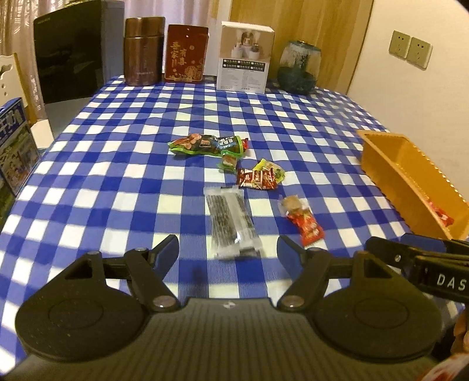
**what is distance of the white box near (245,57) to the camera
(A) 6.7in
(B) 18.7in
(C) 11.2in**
B

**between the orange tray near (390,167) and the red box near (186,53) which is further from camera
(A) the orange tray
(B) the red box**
B

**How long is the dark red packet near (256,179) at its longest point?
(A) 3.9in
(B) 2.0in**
B

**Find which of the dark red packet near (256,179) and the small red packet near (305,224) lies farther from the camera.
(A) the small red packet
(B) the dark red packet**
B

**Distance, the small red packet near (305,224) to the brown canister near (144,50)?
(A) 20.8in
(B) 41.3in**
A

